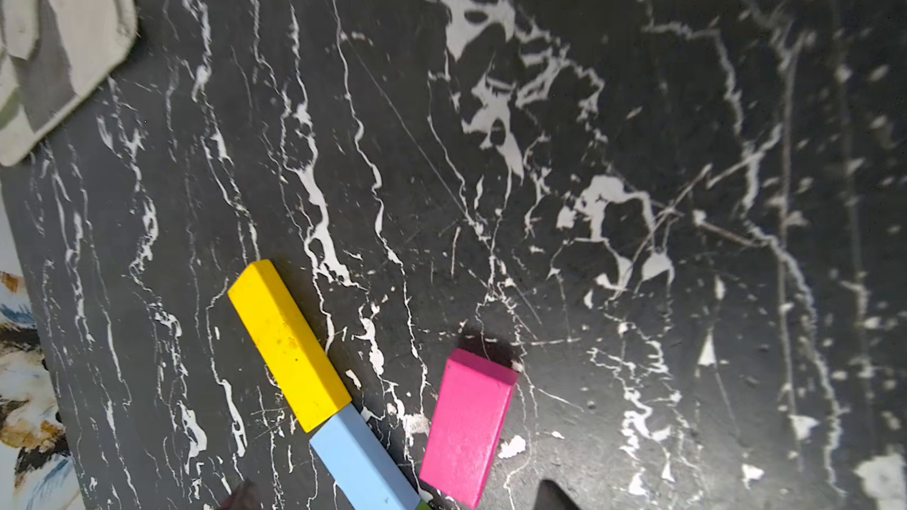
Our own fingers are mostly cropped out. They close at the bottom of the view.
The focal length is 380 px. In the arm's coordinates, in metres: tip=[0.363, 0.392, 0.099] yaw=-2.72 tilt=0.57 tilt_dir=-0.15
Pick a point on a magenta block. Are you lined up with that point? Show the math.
Magenta block: pixel (477, 382)
Where the gripper would land: (480, 391)
Error right in the image ≈ -0.002 m
Error up in the image ≈ 0.004 m
Image right, in the arm's axes = (cos(yaw), sin(yaw)) = (cos(-2.72), sin(-2.72)) = (-0.912, -0.409)
Image up, in the arm's axes = (-sin(yaw), cos(yaw)) = (0.409, -0.912)
Move = error right · image right + error up · image up = -0.002 · (-0.912, -0.409) + 0.004 · (0.409, -0.912) = (0.003, -0.003) m
New position = tip + move = (0.363, 0.392) + (0.003, -0.003) = (0.366, 0.389) m
Distance to move = √(0.003² + (-0.003)²) = 0.004 m
Lined up (within 0.02 m)? 0.004 < 0.02, so yes
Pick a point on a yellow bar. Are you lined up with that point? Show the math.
Yellow bar: pixel (281, 332)
Where the gripper would land: (480, 391)
Error right in the image ≈ -0.110 m
Error up in the image ≈ 0.007 m
Image right, in the arm's axes = (cos(yaw), sin(yaw)) = (cos(-2.72), sin(-2.72)) = (-0.912, -0.409)
Image up, in the arm's axes = (-sin(yaw), cos(yaw)) = (0.409, -0.912)
Move = error right · image right + error up · image up = -0.110 · (-0.912, -0.409) + 0.007 · (0.409, -0.912) = (0.103, 0.039) m
New position = tip + move = (0.363, 0.392) + (0.103, 0.039) = (0.466, 0.431) m
Distance to move = √(0.103² + 0.039²) = 0.110 m
Lined up (within 0.02 m)? 0.110 ≥ 0.02, so no
